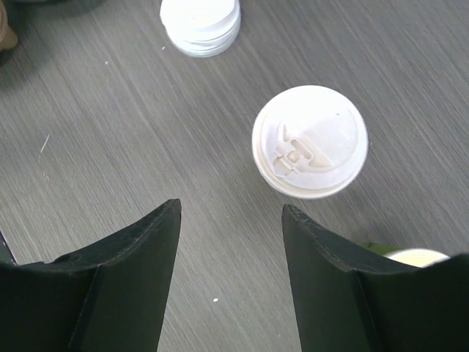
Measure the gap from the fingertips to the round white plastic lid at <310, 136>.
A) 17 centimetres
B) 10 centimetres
B

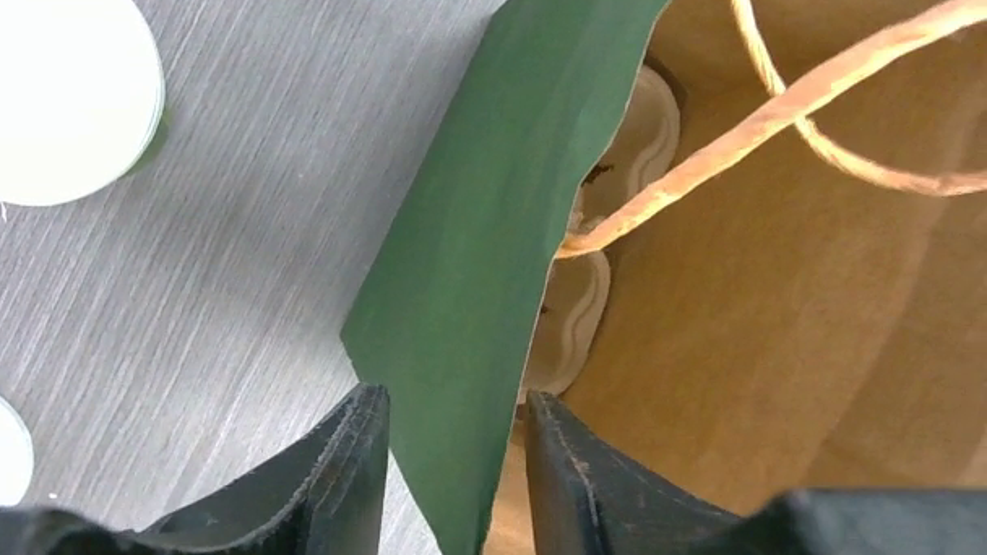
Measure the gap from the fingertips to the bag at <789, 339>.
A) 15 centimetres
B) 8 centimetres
A

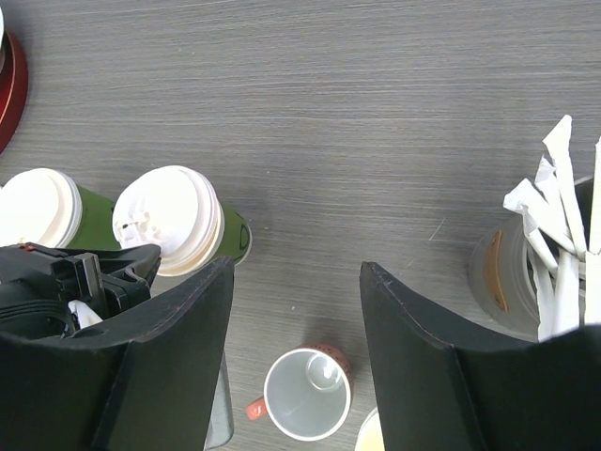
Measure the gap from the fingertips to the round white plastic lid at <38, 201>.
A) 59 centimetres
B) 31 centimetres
B

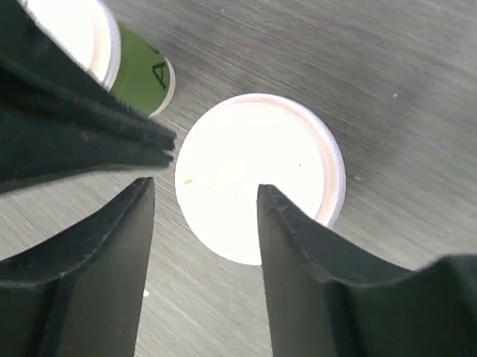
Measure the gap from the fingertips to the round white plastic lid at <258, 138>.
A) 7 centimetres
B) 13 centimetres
A

